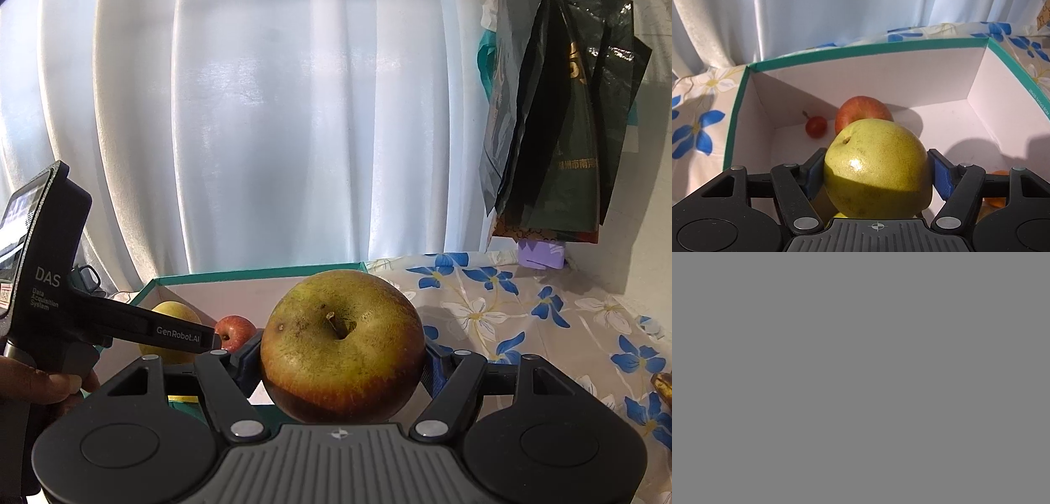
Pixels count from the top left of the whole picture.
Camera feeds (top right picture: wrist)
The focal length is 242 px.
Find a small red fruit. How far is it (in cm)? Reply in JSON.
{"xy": [815, 126], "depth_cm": 27.8}
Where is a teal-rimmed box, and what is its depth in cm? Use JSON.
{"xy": [909, 48], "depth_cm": 25.8}
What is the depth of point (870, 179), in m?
0.103
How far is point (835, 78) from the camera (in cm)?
26.3
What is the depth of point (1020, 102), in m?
0.235
